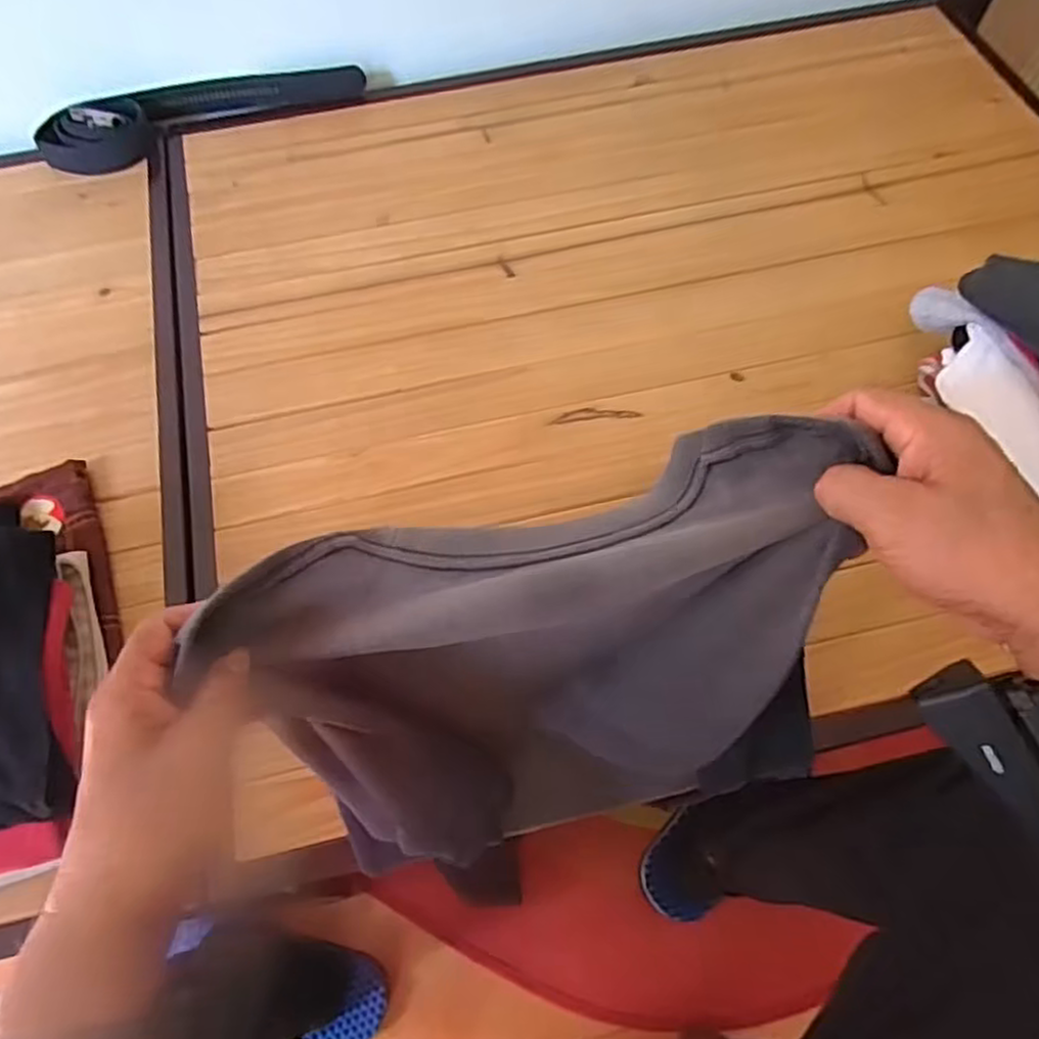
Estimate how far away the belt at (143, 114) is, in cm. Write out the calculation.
Edges: (36, 150), (367, 83)
Physical size: about 37.4 cm
Size in pixels = sqrt((367 - 36)^2 + (150 - 83)^2) = 338 px
Focal length: about 720 px
Distance from the camera = focal length * physical size / size in pixels = 720 * 37.4 / 338 = 79.7 cm
